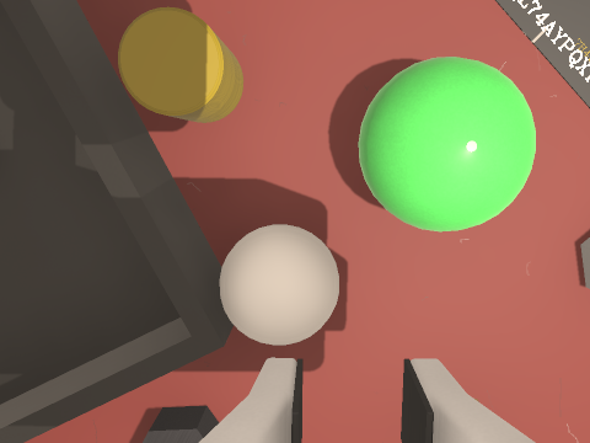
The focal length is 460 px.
To point the jaws dead-on at the ball at [448, 144], how much should they move horizontally and vertically in the gripper frame, in cm?
=> 2.7 cm to the right, then 6.6 cm up.
Q: how far are the fingertips from the ball at [279, 284], in cm?
=> 4.2 cm.
Tell me the sideways offset of the cylinder at [180, 67] relative to the end effector. (in cm)
=> 4.9 cm to the left.
Tell me if the tool tip is pointed at pixel [22, 426] with no more than 5 cm of miss. Reply YES or NO.
=> NO.
alignment move for pixel [277, 270], in cm?
=> 2.2 cm to the left, then 2.7 cm up.
How far ahead of your fingertips is the cylinder at [180, 67], counting only the way the gripper faces, in cm?
=> 2.9 cm.
